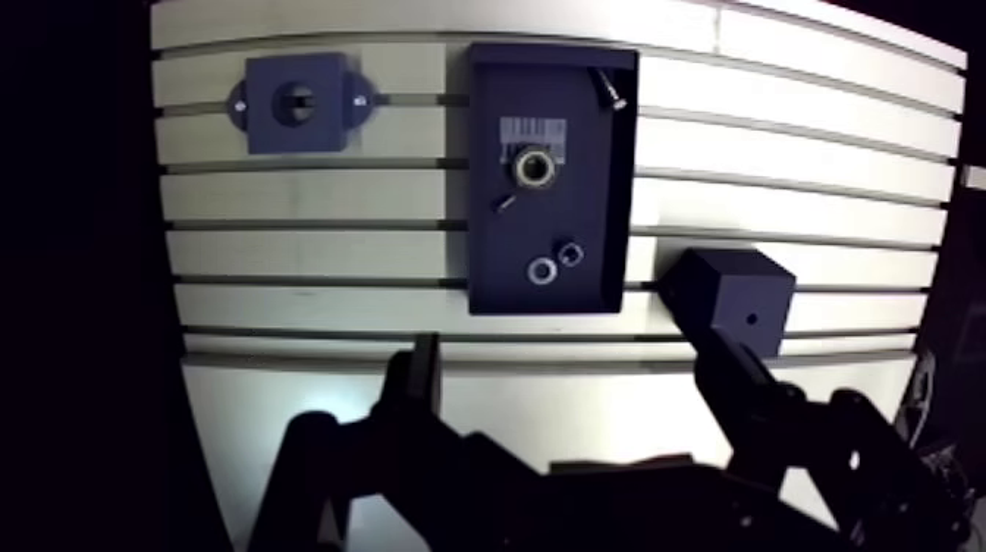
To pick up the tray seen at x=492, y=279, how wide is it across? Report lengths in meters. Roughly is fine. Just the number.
0.13

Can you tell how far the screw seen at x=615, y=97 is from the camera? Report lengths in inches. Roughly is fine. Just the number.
16

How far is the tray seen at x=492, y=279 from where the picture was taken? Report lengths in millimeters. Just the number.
463

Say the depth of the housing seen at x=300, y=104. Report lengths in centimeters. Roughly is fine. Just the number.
41

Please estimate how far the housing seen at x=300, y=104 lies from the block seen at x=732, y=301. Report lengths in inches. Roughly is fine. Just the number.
15

